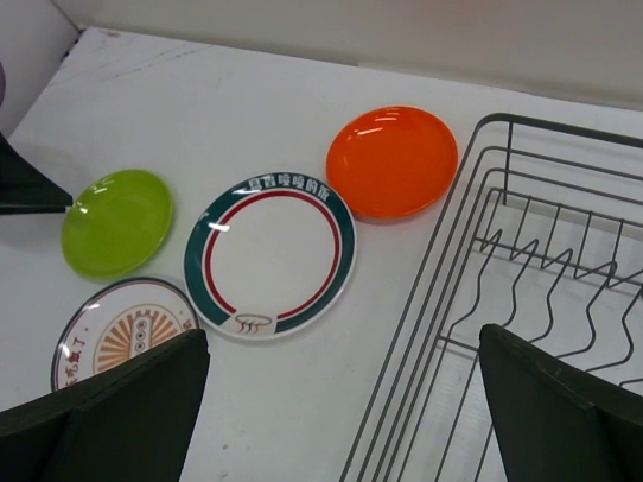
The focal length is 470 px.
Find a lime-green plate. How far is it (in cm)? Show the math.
Pixel: (118, 222)
Edge pixels: (73, 268), (161, 180)
Span in pixels = √((161 − 73)² + (268 − 180)²) = 124 px
Real span ≈ 15.1 cm
Distance = focal length × real span / span in pixels = 470 × 15.1 / 124 = 57.2 cm
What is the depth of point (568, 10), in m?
0.453
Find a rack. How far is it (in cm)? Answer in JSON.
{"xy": [587, 240], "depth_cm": 47.4}
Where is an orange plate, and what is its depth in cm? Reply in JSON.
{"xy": [393, 159], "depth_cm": 54.5}
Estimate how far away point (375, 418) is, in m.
0.447
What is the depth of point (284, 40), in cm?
63.8
